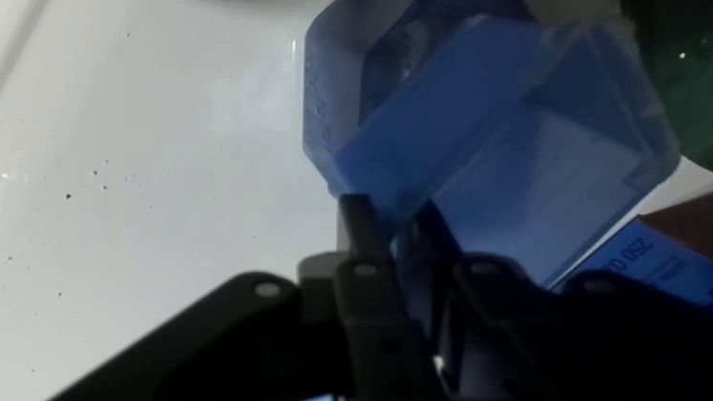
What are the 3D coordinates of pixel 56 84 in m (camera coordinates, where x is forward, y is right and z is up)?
(0.226, -0.103, 0.040)

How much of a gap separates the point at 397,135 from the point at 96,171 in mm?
126

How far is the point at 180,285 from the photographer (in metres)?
0.27

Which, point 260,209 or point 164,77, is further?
point 260,209

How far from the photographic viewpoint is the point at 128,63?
0.23 m

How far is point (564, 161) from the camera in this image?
6.92 inches

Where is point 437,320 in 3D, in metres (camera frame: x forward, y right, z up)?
(0.143, 0.015, -0.024)

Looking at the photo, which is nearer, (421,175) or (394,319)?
(394,319)

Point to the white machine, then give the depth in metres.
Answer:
(127, 265), 0.261 metres

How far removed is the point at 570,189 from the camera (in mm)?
179

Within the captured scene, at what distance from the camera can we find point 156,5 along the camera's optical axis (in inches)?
9.06

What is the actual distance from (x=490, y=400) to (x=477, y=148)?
0.239ft

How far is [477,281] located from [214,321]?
4.8cm

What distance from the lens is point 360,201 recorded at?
0.16 metres

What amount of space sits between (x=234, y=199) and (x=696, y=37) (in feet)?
0.71

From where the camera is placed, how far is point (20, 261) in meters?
0.24

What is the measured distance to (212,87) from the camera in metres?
0.25
